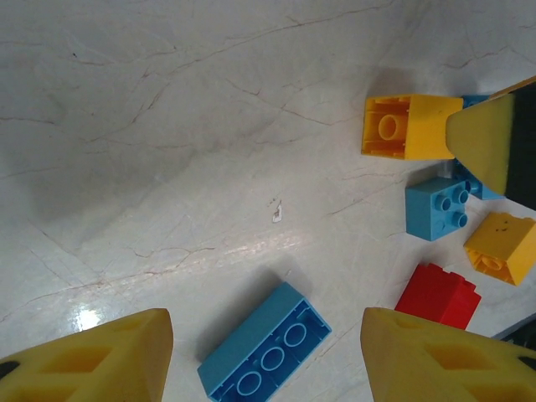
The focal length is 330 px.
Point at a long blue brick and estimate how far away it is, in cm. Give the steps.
Pixel: (264, 345)
Edges: (237, 328), (287, 378)
Size in the image = √((287 - 237)² + (378 - 328)²) = 71 px
Actual size ≈ 3.6 cm
Distance from the camera = focal length · actual size / size in the image = 330 · 3.6 / 71 = 16.7 cm
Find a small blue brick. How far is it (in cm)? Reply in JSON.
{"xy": [437, 208], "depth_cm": 19.6}
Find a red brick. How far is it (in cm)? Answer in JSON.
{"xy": [437, 295], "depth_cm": 21.3}
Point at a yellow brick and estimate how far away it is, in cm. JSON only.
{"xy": [402, 126], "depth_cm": 16.3}
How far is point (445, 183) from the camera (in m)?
0.205
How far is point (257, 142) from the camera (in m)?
0.159
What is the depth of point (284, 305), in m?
0.164
